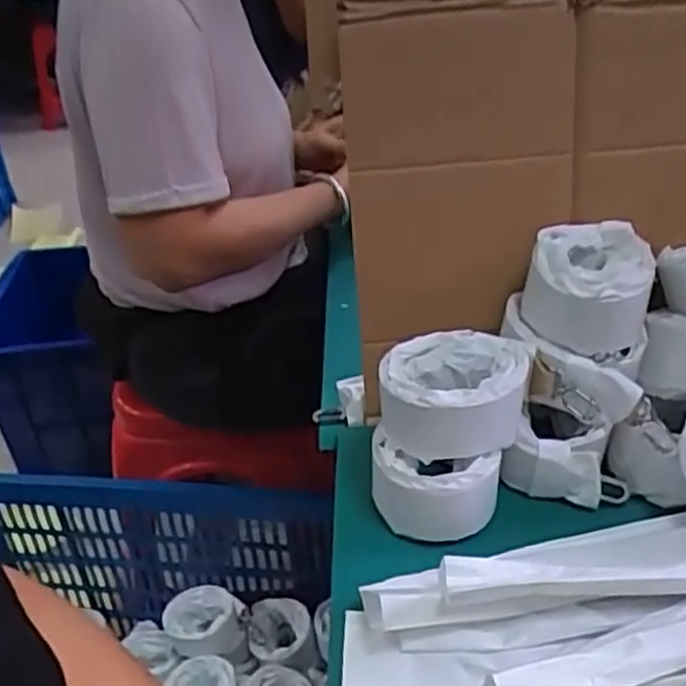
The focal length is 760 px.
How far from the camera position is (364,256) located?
864 mm

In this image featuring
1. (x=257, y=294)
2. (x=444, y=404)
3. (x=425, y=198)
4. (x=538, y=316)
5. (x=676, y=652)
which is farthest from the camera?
(x=257, y=294)

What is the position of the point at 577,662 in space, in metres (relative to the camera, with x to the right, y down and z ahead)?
(0.113, 0.154, 0.361)

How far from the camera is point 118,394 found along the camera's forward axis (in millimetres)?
1111

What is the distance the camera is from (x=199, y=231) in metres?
0.76

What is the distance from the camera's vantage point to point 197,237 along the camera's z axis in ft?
2.49

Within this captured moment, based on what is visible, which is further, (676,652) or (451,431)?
(451,431)

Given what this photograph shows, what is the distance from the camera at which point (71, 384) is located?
1.50 metres

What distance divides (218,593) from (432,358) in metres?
0.71

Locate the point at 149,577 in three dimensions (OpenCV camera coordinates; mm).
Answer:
(-293, 356, 1150)

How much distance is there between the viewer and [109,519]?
1.09 m

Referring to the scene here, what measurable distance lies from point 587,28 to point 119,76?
0.51 m

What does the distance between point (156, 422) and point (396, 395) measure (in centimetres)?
67.2

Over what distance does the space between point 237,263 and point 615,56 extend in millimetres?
432

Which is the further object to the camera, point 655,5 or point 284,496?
point 284,496

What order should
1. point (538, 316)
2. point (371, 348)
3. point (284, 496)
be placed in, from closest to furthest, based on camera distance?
1. point (538, 316)
2. point (371, 348)
3. point (284, 496)

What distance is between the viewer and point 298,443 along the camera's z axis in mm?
1032

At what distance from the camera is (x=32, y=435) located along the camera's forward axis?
5.188 ft

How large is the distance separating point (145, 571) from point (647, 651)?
3.036 ft

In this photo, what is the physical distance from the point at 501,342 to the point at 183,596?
0.78 metres

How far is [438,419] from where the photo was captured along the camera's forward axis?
0.48m

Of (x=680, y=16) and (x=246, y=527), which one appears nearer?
(x=680, y=16)

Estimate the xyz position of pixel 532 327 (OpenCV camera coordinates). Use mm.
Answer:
(132, -11, 523)
